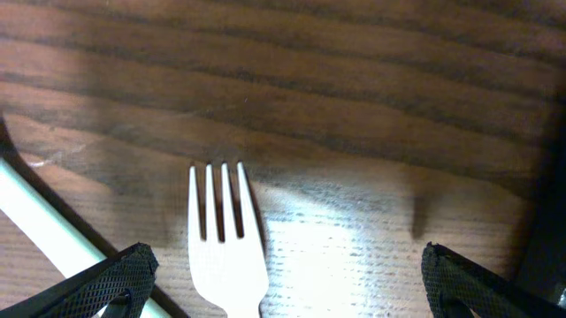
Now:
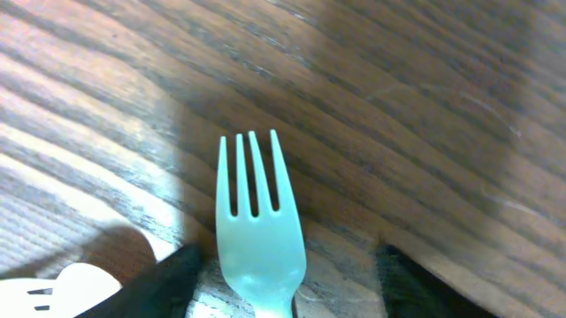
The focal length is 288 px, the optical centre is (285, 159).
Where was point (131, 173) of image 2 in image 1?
out of view
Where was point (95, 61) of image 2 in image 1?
out of view
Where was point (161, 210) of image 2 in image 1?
out of view
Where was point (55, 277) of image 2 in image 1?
out of view
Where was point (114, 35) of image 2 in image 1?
out of view
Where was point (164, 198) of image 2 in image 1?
out of view
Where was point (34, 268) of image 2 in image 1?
out of view
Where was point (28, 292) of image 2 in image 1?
out of view
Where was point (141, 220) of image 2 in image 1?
out of view
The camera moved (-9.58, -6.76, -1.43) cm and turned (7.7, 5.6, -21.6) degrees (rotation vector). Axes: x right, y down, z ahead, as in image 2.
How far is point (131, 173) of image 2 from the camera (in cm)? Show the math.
In image 1: out of view, so can't triangulate
Depth ≈ 9.2 cm
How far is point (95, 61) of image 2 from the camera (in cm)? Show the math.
In image 1: out of view, so can't triangulate
Depth ≈ 8.5 cm
